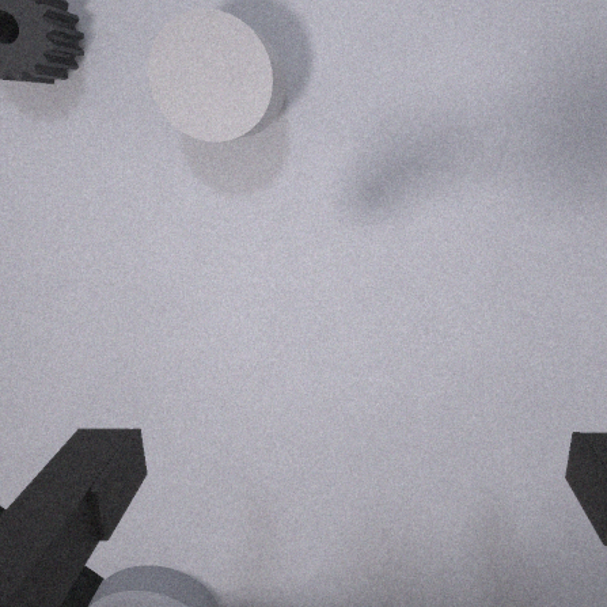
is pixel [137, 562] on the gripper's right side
No.
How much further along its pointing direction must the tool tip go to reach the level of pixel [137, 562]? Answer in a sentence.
The forward offset of pixel [137, 562] from the gripper's fingertips along the tool axis is 14.1 cm.
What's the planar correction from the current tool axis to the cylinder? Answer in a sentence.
The horizontal and vertical correction to target the cylinder is 5.9 cm to the left and 9.5 cm up.
